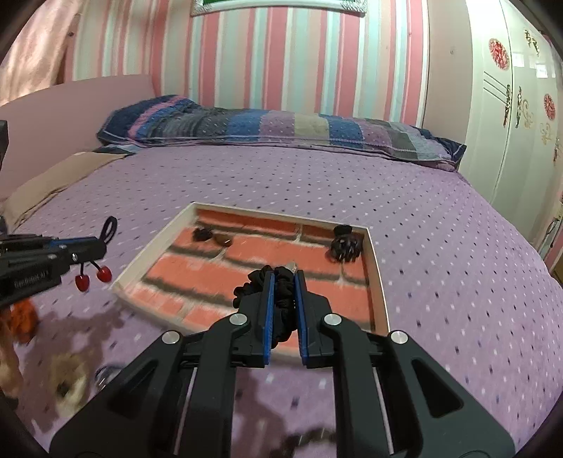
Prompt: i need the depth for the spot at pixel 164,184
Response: Its depth is about 56.2 centimeters.

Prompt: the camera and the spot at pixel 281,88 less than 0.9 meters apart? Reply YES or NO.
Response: NO

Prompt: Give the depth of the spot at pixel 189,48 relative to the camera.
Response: 122.4 centimeters, roughly.

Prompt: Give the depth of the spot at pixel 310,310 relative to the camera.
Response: The camera is 8.0 centimeters from the spot at pixel 310,310.

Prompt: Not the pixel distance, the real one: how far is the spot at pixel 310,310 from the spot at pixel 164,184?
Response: It's about 61.5 centimeters.

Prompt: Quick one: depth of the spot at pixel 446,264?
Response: 32.0 centimeters or so.

